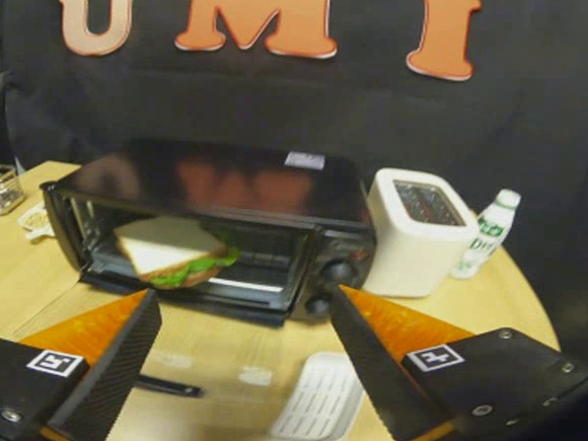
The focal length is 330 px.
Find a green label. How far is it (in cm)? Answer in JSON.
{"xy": [490, 231], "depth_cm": 38.8}
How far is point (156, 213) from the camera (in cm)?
32.7
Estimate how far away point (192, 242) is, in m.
0.40
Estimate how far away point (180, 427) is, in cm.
24.0
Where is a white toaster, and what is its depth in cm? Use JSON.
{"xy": [420, 229], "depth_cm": 34.2}
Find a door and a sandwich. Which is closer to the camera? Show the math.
Door: at (197, 366), depth ≈ 32.5 cm
Sandwich: at (178, 252), depth ≈ 38.0 cm
Depths: 32.5 < 38.0
Closer: door
